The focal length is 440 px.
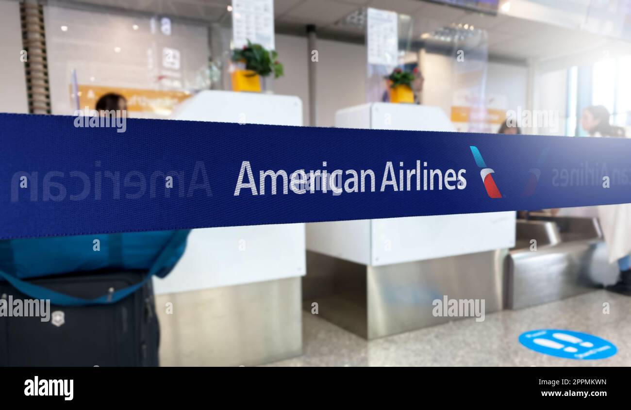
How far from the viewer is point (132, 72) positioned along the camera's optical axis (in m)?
4.12

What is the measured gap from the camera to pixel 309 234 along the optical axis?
125 inches

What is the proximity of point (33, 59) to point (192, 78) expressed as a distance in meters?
1.34

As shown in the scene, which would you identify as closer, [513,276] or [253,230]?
[253,230]

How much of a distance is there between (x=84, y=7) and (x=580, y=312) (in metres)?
4.59

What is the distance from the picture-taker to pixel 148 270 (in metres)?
1.46

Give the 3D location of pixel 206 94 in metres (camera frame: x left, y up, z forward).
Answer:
(0.52, 0.53, 2.12)

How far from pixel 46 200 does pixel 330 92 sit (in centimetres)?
507

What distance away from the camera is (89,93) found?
390 cm

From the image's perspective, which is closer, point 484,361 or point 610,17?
point 610,17

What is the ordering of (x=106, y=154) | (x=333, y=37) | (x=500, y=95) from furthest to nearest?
(x=500, y=95)
(x=333, y=37)
(x=106, y=154)

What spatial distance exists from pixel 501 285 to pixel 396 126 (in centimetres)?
153

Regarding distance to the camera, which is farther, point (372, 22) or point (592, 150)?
point (372, 22)

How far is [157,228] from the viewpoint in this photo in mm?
578

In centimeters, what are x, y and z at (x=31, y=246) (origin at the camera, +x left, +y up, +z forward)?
(83, -12, 130)

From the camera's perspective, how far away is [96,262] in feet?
4.58

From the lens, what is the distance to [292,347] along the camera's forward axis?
2.51m

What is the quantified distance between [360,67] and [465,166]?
510cm

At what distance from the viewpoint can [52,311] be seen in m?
1.36

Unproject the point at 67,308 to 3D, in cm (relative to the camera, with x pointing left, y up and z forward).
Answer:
(76, -32, 136)

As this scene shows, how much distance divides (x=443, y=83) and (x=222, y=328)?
471cm

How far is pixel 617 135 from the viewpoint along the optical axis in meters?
1.35

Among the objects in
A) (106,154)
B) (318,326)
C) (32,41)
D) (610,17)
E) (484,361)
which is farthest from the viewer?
(32,41)
